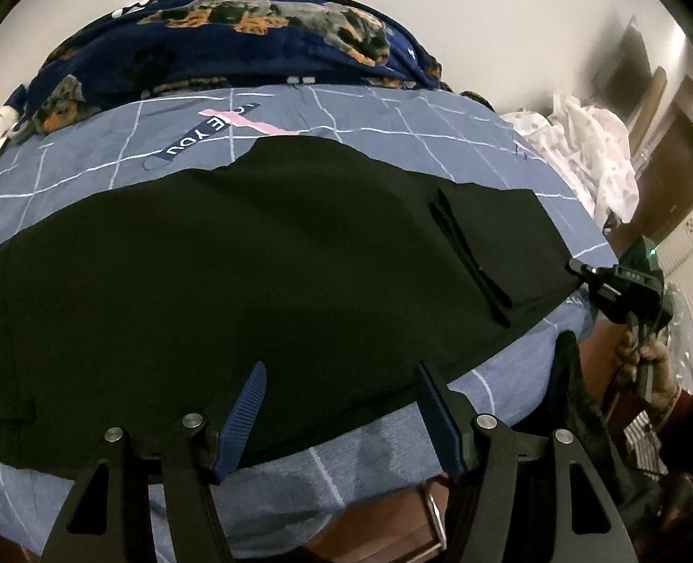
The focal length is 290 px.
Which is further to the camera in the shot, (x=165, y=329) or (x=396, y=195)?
(x=396, y=195)

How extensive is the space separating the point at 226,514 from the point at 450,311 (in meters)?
0.20

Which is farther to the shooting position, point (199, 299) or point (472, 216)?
point (472, 216)

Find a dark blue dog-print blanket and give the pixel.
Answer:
(225,39)

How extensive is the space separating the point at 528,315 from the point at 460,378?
0.371ft

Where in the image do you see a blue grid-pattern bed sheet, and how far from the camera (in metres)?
[360, 114], 0.353 metres

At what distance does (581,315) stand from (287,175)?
0.36 metres

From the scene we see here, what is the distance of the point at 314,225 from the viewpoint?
194 mm

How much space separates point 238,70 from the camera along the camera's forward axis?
0.30 m

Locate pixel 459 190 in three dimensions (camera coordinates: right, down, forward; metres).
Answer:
(0.128, -0.103, 0.294)

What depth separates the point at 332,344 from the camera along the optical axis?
162mm

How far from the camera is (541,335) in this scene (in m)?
0.23

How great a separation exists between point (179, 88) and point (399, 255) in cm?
37.7

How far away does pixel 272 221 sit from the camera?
18.4cm

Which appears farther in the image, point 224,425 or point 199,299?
point 199,299

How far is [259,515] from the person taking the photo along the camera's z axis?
103mm

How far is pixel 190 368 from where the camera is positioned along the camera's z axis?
0.13 metres

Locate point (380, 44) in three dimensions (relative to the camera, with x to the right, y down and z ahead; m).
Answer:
(0.064, -0.420, 0.378)

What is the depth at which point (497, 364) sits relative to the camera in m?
0.19
